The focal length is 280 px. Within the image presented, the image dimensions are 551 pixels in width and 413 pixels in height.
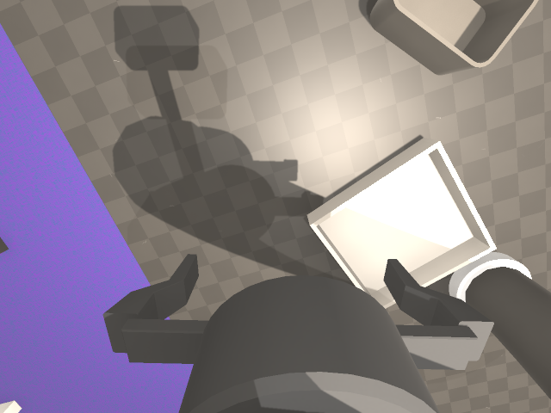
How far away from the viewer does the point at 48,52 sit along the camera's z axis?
277 mm

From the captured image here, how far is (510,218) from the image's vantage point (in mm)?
331

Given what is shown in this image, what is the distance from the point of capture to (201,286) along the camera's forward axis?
0.368m

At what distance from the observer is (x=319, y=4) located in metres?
0.261

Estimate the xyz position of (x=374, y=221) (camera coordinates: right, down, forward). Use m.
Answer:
(0.119, 0.018, 0.331)

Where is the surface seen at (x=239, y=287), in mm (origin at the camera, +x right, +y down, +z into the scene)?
(-48, 108, 368)

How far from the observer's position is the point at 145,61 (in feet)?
0.914

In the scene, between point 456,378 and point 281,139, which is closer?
point 281,139

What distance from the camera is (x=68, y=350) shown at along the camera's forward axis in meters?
1.532

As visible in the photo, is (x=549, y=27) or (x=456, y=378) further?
(x=456, y=378)

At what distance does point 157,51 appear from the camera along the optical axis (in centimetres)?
27.5

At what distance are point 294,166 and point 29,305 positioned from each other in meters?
1.801

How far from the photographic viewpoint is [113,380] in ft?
5.265

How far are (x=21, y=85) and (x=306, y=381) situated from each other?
151.6cm

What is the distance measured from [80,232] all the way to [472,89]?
1.517 metres

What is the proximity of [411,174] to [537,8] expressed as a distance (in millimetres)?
184

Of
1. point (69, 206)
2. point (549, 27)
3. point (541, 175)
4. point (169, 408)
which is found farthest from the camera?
point (169, 408)
